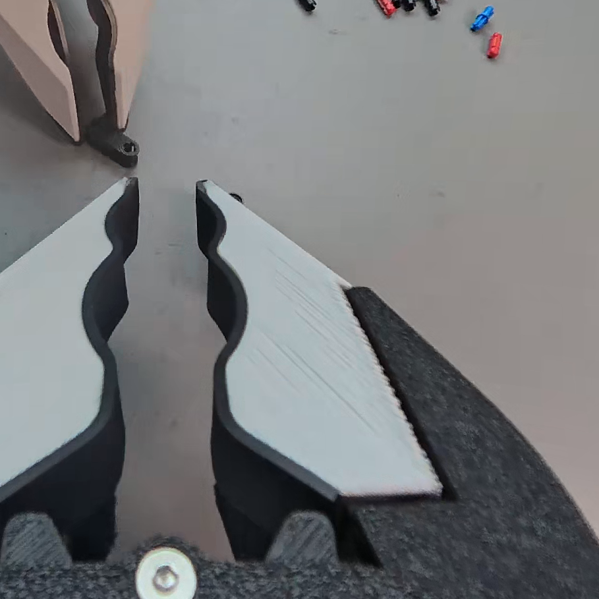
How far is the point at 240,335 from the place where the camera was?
0.092 metres

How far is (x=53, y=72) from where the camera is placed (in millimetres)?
154

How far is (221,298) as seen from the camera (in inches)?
4.08

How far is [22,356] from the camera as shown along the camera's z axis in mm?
75

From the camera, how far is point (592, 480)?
213mm

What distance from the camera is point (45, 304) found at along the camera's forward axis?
85 mm
